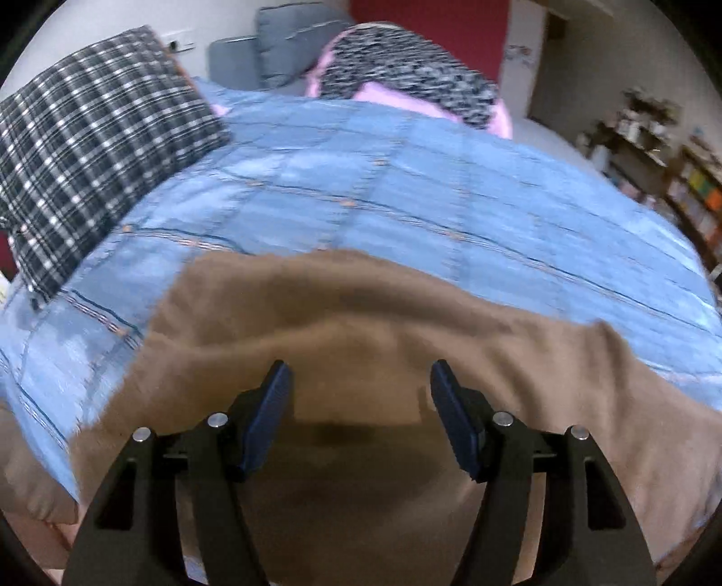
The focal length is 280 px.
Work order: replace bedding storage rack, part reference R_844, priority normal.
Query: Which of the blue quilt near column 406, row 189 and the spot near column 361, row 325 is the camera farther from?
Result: the blue quilt
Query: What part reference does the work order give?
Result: The part reference is R_844.
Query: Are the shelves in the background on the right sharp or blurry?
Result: They look blurry, with their contents hard to make out.
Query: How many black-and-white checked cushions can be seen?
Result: There is one checked cushion.
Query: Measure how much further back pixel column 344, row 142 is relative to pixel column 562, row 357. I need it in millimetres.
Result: 265 millimeters
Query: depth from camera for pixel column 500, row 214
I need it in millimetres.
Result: 356 millimeters
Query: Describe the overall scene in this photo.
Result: A brown cloth item lies on a bed covered with a light blue, denim-like patchwork cover, with the dark fingers of a gripper in front of it. A checked cushion sits on the left, and a mottled black-and-white item with pink beneath it lies toward the back. Behind the bed there are a dark red panel and cluttered shelves on the right.
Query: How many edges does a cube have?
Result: A cube has 12 edges.
